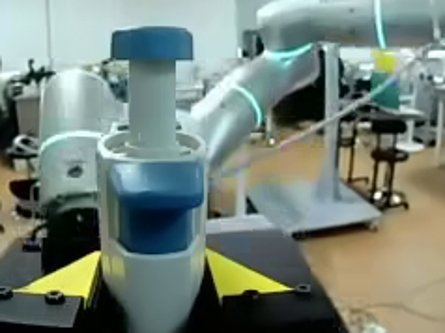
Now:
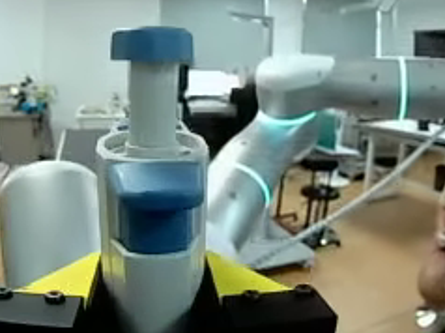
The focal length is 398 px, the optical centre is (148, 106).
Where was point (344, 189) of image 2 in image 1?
[417, 154]
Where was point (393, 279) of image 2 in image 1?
out of view
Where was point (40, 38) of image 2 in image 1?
[118, 19]
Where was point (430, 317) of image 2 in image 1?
out of view
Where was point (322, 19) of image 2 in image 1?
out of view
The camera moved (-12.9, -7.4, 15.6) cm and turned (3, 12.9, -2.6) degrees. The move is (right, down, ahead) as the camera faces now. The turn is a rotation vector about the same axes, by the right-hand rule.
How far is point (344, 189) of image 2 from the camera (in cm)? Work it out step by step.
Same point in image 1: (417, 154)
Lens distortion: too large to triangulate
Estimated depth ~ 379.7 cm
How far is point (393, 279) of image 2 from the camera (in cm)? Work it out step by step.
Same point in image 1: out of view, so can't triangulate
Estimated depth ~ 200.6 cm
